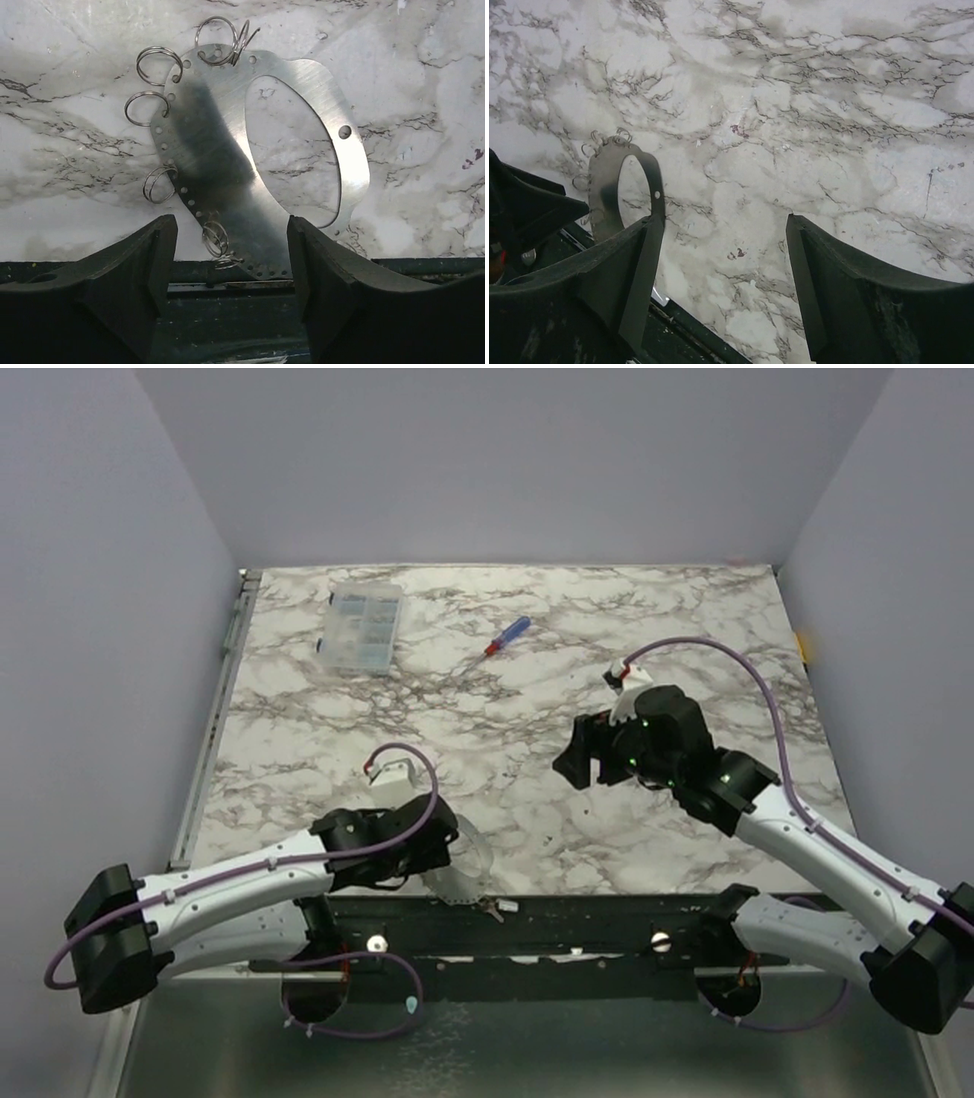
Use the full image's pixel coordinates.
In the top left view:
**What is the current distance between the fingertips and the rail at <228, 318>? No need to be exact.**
approx. 0.11 metres

